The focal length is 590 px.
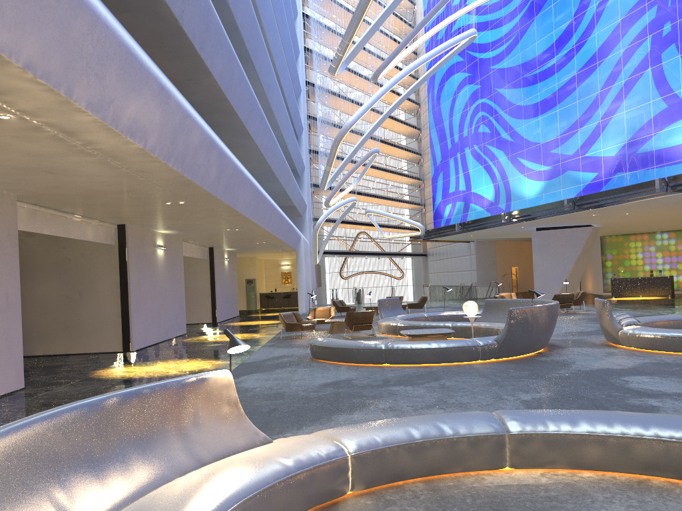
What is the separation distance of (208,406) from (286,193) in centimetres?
2983

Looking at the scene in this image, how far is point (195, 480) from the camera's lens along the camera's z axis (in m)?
3.70

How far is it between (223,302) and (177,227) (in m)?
10.7

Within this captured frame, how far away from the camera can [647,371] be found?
919 cm

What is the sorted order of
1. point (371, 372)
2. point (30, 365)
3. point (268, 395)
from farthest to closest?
point (30, 365)
point (371, 372)
point (268, 395)

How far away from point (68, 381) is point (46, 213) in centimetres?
361

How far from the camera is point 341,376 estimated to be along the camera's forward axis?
398 inches

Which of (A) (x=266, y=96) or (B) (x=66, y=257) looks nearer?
(B) (x=66, y=257)

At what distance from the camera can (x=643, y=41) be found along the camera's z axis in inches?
918

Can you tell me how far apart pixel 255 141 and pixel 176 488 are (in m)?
15.5

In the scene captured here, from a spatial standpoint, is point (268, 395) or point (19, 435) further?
point (268, 395)

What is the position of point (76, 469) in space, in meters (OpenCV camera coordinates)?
(-1.48, 1.09, 3.30)

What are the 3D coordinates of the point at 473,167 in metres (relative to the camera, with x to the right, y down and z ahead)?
(8.10, -6.64, 36.17)

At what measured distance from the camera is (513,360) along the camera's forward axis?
11037 millimetres

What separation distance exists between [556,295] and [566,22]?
45.6 ft

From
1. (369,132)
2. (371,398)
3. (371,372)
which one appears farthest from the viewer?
(369,132)

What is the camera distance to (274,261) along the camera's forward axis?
143ft

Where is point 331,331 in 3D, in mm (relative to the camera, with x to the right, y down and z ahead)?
(-302, 1731, 18432)

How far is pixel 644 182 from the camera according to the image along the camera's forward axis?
70.4 feet

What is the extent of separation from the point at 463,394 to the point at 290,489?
15.0 feet

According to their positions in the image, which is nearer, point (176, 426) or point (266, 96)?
point (176, 426)

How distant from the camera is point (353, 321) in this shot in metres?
16.6

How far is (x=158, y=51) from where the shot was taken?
1264 cm
